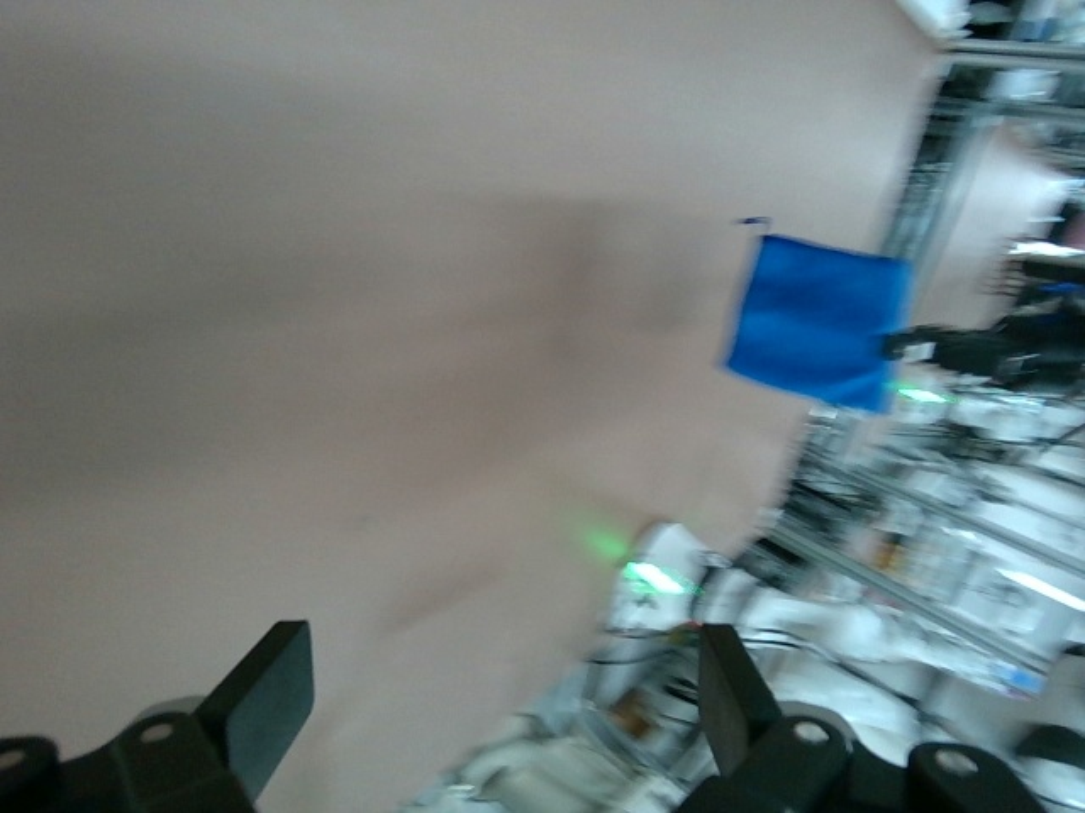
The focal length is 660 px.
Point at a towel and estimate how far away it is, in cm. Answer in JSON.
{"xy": [819, 312], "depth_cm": 67.2}
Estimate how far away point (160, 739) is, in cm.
10.3
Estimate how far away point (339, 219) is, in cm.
49.7
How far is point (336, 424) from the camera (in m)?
0.57
